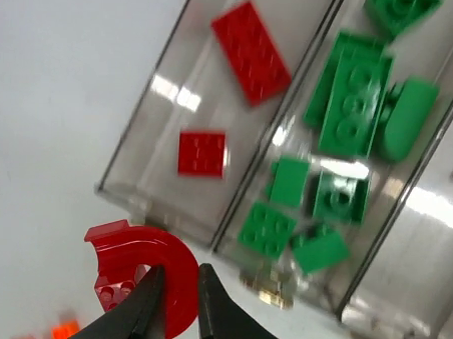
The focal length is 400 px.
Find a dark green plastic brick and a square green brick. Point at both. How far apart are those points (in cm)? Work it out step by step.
Dark green plastic brick: at (290, 171), depth ≈ 24.7 cm
Square green brick: at (268, 229), depth ≈ 26.2 cm
Difference across the image ≈ 3.8 cm
Depth difference = 26.2 - 24.7 = 1.5 cm
Straight-line distance = sqrt(difference across the image^2 + depth difference^2) = sqrt(3.8^2 + 1.5^2) = 4.1 cm
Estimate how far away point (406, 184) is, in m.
0.266
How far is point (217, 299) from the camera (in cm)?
10.5
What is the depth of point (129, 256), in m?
0.152
